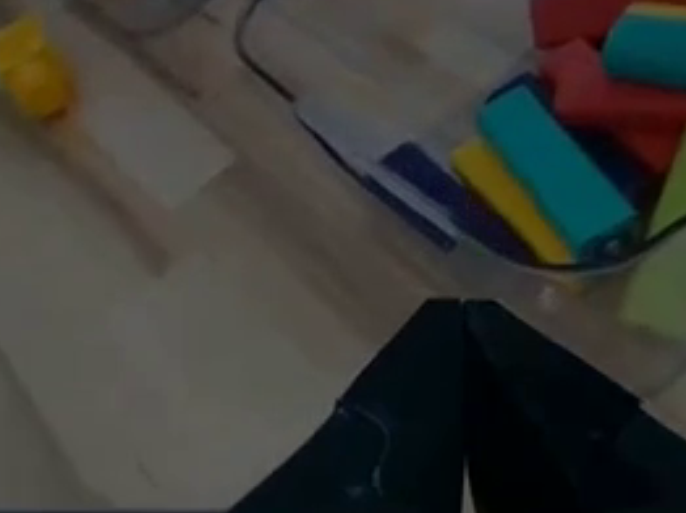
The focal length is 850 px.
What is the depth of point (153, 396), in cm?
33.4
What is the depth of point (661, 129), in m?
0.31
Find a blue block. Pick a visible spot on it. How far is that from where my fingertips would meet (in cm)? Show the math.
Where the fingertips would meet: at (471, 335), depth ≈ 10.9 cm
Blue block: at (590, 213), depth ≈ 28.7 cm
Ahead = object depth - fingertip depth = 28.7 - 10.9 = 17.8 cm
Right of the fingertips ≈ 5.7 cm
Down from the fingertips ≈ -1.1 cm
Distance = sqrt(ahead^2 + right^2 + down^2) = sqrt(17.8^2 + 5.7^2 + (-1.1)^2) = 18.7 cm
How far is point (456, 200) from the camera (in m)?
0.33
